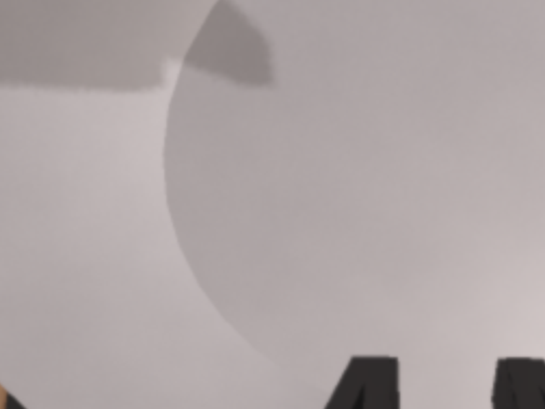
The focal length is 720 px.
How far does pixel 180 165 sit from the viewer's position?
14.3cm

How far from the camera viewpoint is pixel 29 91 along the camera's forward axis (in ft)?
0.429

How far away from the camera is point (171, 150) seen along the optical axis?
14.2 centimetres

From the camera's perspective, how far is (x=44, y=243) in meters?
0.147

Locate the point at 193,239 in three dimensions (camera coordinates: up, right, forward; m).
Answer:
(-0.007, -0.016, 0.152)

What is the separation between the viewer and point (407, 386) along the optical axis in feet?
0.543

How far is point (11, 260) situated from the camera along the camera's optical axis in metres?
0.148

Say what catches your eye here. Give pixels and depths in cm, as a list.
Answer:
- plate (414, 150): 13.4 cm

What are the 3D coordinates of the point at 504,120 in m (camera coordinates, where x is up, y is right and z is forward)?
(0.015, 0.042, 0.128)

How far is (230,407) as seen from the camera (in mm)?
169

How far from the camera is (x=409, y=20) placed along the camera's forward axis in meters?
0.122
